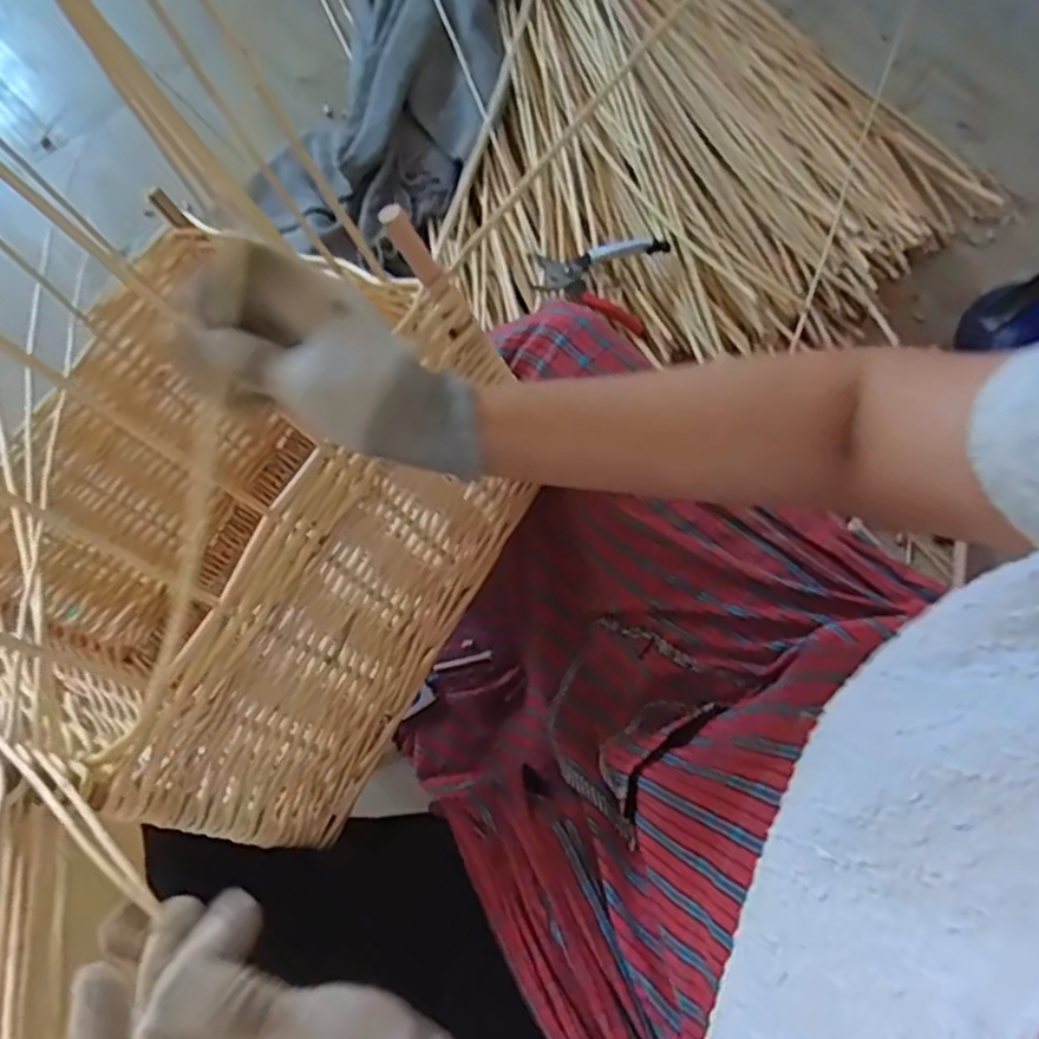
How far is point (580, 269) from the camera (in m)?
0.950
